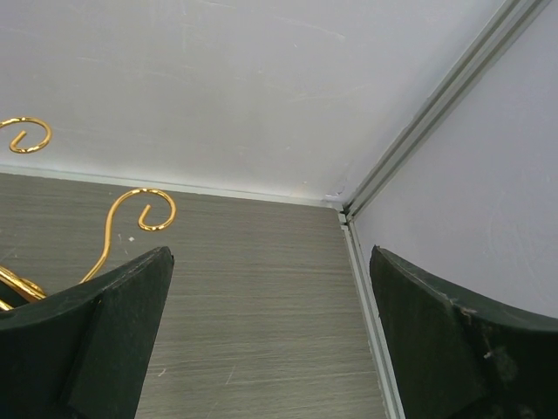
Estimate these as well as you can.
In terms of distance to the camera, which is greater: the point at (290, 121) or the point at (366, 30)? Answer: the point at (290, 121)
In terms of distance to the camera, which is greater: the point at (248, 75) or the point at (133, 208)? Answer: the point at (133, 208)
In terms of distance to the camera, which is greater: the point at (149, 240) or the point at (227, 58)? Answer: the point at (149, 240)
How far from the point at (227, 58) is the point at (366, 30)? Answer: about 187 mm
